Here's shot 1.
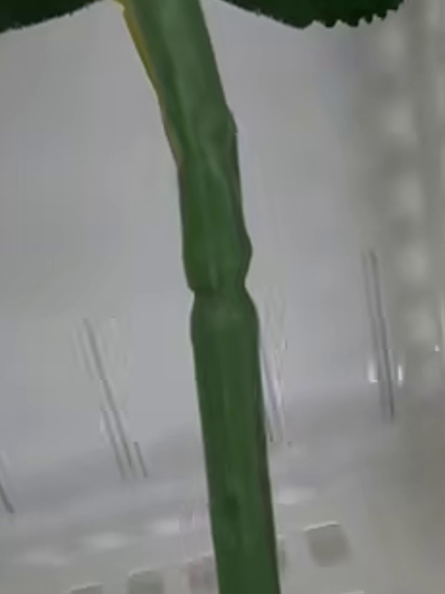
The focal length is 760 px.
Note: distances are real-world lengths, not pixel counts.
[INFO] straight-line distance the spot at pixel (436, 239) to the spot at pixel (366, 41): 7.0 cm.
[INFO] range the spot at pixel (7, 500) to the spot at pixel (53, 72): 15.8 cm.
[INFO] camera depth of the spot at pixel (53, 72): 24.5 cm.
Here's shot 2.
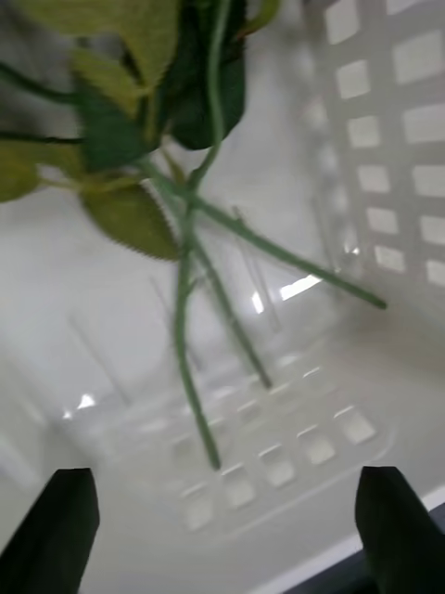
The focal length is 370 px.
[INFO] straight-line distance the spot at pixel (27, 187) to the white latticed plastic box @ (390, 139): 17.4 cm.
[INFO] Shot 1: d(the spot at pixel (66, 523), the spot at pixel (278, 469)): 8.7 cm.
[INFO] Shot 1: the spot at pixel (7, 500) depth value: 29.2 cm.
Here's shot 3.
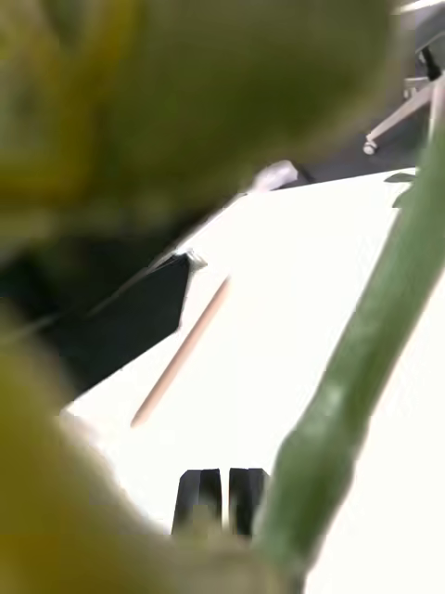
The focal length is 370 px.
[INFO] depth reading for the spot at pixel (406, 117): 177.0 cm.
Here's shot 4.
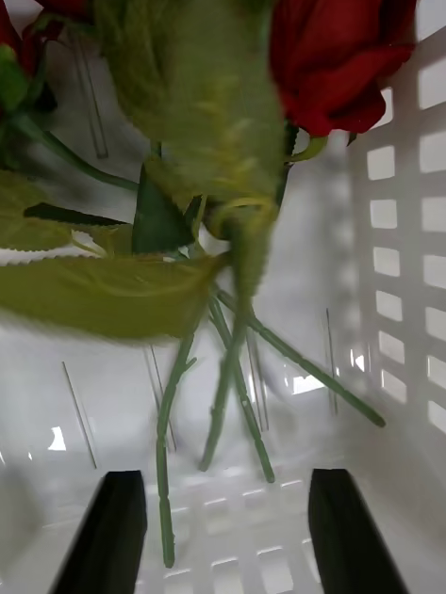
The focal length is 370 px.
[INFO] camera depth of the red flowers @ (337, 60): 13.1 cm.
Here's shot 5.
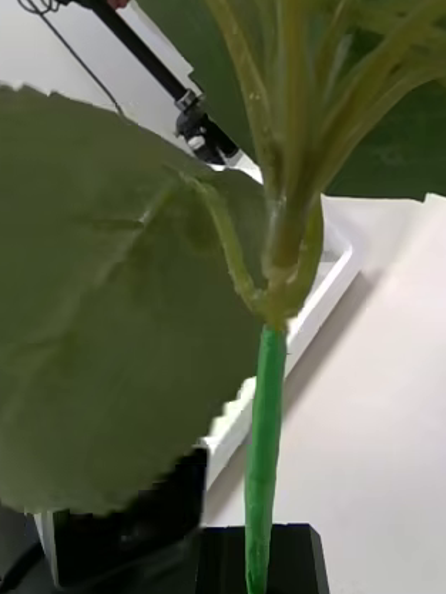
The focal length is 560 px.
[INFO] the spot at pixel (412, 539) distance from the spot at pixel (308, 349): 21.6 cm.
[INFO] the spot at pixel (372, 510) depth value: 42.2 cm.
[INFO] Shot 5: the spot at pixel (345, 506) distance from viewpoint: 44.1 cm.
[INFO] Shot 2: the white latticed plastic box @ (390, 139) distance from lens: 17.2 cm.
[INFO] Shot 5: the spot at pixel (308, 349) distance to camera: 56.7 cm.
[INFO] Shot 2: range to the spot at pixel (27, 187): 17.2 cm.
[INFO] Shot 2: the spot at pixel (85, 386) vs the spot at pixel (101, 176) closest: The spot at pixel (101, 176).
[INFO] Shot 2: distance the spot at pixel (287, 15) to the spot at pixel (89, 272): 16.3 cm.
